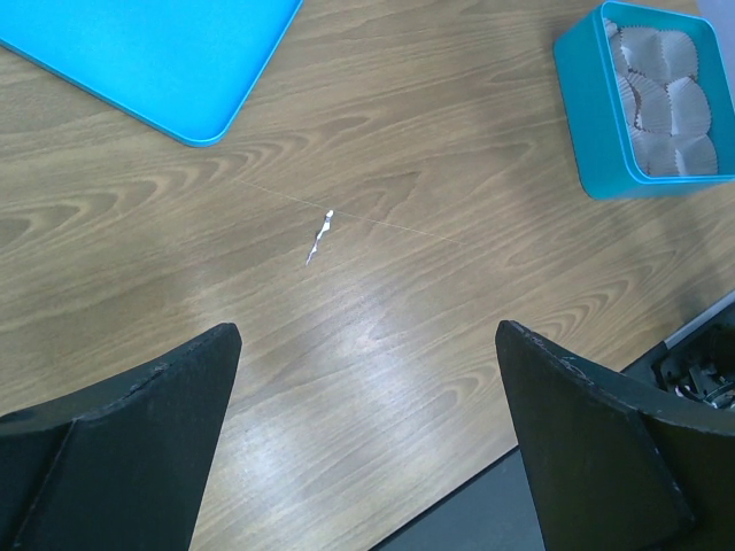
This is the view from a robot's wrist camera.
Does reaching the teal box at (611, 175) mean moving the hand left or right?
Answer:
Right
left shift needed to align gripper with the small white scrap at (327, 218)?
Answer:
Yes
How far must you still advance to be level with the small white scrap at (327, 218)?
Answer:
18.1 cm
